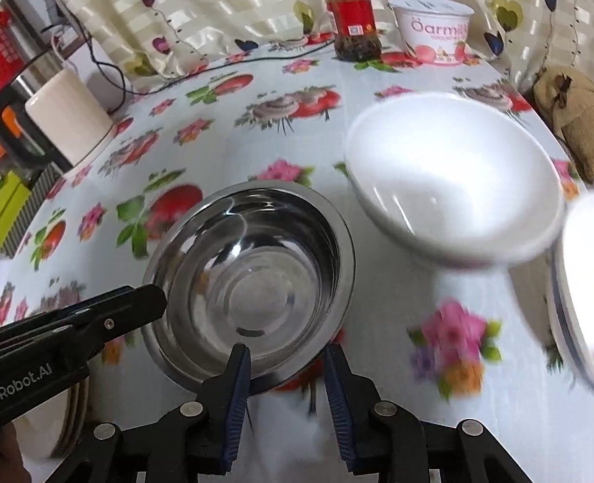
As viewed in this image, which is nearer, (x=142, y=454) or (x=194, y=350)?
(x=142, y=454)

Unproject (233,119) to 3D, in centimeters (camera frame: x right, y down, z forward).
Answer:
(-7.3, -14.6, 32.1)

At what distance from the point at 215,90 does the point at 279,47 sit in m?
0.158

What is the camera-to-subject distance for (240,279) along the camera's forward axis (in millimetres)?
176

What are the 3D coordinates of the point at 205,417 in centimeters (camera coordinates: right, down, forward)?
(-2.5, 4.8, 6.7)

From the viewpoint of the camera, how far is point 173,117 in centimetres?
38.7

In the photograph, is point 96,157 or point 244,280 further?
point 96,157

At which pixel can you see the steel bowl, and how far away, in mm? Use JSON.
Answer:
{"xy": [254, 282], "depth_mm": 173}

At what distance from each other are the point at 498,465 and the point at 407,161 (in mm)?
146

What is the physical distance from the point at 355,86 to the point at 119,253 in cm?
31.1

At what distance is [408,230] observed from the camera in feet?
0.339

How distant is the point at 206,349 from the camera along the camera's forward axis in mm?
153

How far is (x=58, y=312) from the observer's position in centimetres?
11.9

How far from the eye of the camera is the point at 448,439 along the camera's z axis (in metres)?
0.060

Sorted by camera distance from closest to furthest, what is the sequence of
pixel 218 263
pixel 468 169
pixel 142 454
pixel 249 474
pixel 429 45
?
1. pixel 142 454
2. pixel 249 474
3. pixel 468 169
4. pixel 218 263
5. pixel 429 45

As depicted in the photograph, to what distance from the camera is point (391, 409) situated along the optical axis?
7.0 centimetres

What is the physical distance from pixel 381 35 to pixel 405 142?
0.402 m

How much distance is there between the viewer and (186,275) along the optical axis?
17.3 cm
